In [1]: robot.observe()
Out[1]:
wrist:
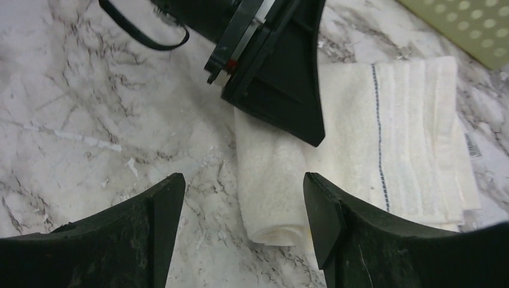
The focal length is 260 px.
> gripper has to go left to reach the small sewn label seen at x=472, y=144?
No.
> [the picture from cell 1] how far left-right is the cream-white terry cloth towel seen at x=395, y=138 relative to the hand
Just about 13 cm right.
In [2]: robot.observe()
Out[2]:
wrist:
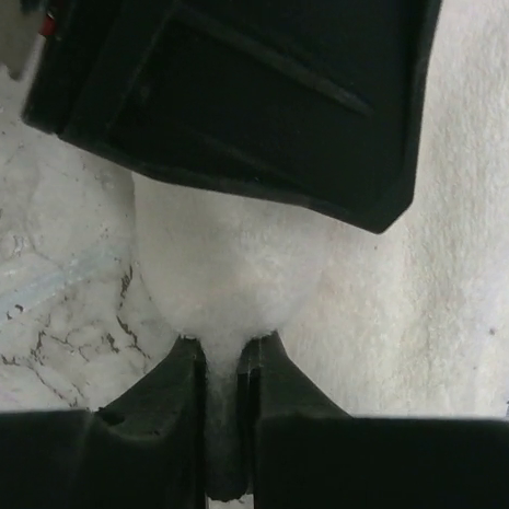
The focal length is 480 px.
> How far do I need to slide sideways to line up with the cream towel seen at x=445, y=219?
My estimate is 7 cm right.
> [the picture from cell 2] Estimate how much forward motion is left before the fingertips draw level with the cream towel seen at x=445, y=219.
3 cm ahead.
